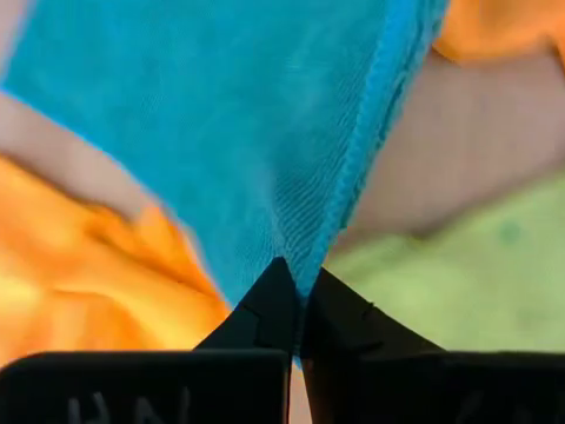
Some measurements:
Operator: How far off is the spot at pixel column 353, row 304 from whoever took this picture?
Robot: About 78mm.
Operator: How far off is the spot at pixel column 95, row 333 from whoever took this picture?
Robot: About 216mm.
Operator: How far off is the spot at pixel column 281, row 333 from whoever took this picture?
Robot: About 66mm.
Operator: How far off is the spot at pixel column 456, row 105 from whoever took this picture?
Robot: About 210mm.
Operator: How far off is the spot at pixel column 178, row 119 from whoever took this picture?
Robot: About 225mm.
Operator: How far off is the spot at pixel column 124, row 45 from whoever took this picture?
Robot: About 225mm.
